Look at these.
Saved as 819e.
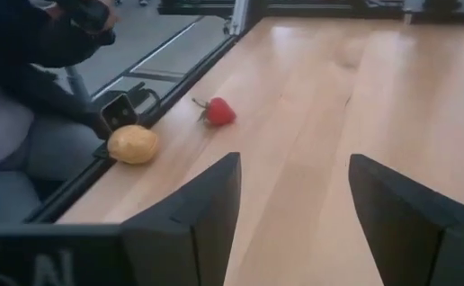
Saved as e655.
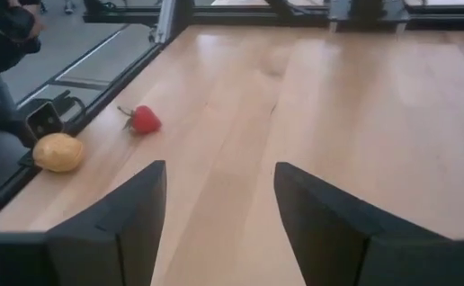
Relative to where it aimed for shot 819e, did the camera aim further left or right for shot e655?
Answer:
right
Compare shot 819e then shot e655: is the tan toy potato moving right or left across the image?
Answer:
left
